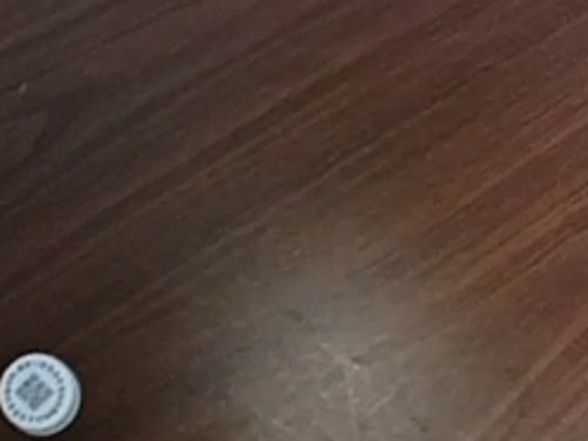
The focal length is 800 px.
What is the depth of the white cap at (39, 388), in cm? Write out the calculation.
Actual size ~ 3.1 cm
Edges: (39, 354), (39, 435)
Apparent size = 435 - 354 = 81 px
Depth = focal length * actual size / apparent size = 800 * 3.1 / 81 = 30.6 cm
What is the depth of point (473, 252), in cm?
32.7
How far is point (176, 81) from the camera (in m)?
0.356
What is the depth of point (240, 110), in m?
0.351
